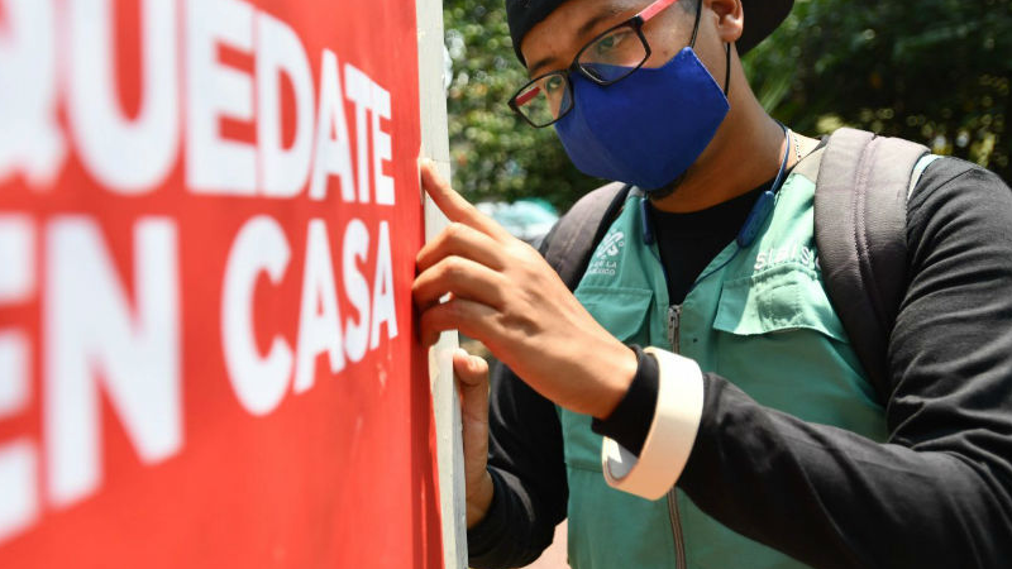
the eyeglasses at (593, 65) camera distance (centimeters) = 85.0
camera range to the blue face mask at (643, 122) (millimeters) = 847
